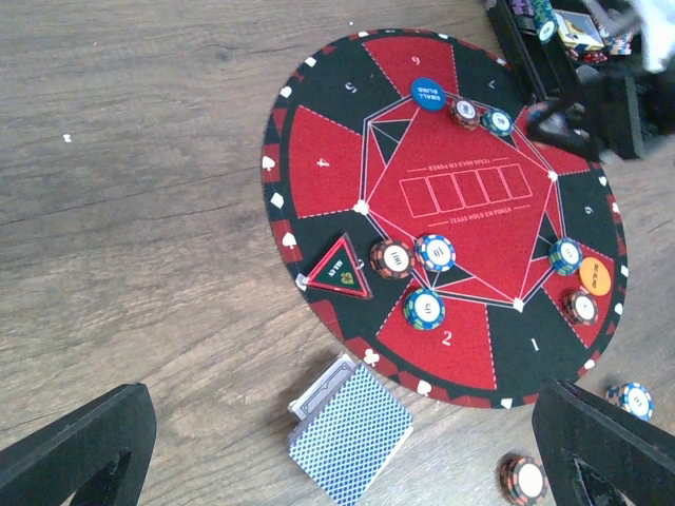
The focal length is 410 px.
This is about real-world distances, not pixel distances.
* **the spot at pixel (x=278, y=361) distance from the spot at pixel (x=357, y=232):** 14.9 centimetres.
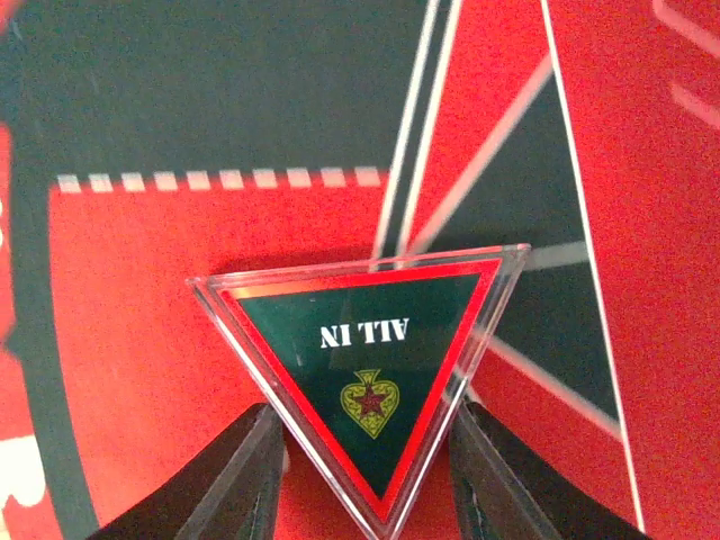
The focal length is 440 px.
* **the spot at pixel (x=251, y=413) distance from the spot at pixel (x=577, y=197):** 8.1 centimetres.
